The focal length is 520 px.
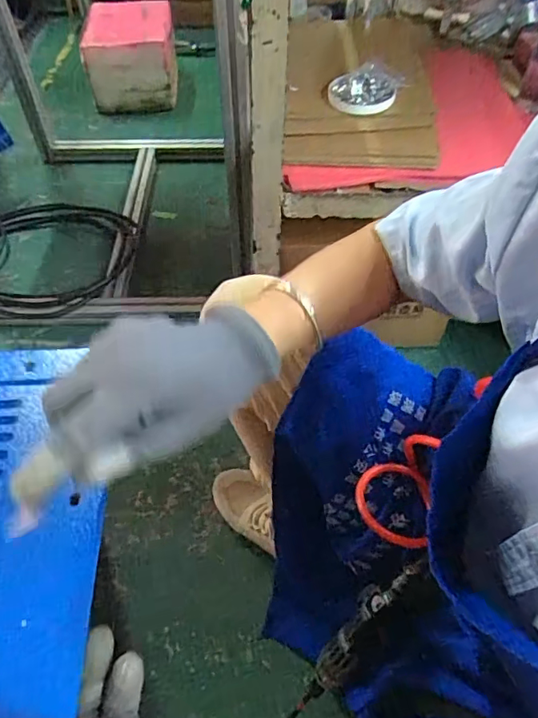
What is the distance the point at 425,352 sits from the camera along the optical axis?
3.322 feet

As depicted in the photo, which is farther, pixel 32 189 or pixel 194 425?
pixel 32 189

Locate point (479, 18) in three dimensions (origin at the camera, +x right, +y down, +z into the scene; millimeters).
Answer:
(405, -657, 997)

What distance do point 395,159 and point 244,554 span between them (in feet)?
2.027

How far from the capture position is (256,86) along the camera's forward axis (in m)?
0.572

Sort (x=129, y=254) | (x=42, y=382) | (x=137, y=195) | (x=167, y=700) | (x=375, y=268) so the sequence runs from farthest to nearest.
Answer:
(x=137, y=195) → (x=129, y=254) → (x=167, y=700) → (x=375, y=268) → (x=42, y=382)

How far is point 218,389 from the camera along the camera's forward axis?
305mm

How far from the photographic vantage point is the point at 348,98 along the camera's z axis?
0.756m

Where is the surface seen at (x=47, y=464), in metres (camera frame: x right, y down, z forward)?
(-0.112, 0.053, 0.262)

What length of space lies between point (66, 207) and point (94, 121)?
42.7 centimetres

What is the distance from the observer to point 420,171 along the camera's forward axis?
0.712 m

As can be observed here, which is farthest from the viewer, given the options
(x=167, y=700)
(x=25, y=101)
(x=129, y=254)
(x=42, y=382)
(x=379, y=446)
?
(x=25, y=101)

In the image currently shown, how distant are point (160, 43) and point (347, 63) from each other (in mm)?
765

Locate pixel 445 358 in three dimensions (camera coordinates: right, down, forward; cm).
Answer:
(34.2, -0.1, 100.2)

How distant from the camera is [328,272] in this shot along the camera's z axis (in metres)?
0.399

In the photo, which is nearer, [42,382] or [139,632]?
[42,382]

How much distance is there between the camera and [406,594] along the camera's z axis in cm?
52.3

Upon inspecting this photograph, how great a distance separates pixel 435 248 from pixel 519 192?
0.098 m

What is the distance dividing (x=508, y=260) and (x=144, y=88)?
1510mm

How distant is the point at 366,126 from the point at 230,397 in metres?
0.579

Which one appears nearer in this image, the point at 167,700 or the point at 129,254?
the point at 167,700

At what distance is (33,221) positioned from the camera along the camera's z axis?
49.33 inches

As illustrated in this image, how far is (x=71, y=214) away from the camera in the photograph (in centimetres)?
125.9
